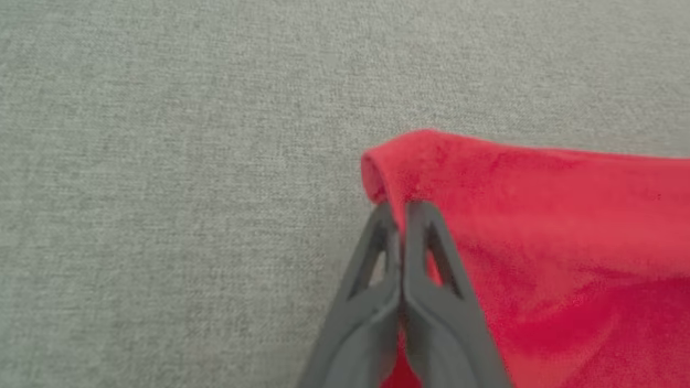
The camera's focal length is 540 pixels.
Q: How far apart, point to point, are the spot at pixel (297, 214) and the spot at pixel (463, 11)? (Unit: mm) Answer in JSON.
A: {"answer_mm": 129}
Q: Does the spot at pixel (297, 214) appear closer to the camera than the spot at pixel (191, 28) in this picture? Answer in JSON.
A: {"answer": true}
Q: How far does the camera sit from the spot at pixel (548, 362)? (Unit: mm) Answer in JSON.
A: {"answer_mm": 136}
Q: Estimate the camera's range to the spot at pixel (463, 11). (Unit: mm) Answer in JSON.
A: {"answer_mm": 224}
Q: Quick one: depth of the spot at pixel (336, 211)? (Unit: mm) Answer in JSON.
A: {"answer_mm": 152}
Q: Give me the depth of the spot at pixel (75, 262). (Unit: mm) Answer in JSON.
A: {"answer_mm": 135}
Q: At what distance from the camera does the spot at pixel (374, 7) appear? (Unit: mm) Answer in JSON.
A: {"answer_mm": 215}
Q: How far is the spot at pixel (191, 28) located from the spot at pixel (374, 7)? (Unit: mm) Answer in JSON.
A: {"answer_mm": 72}
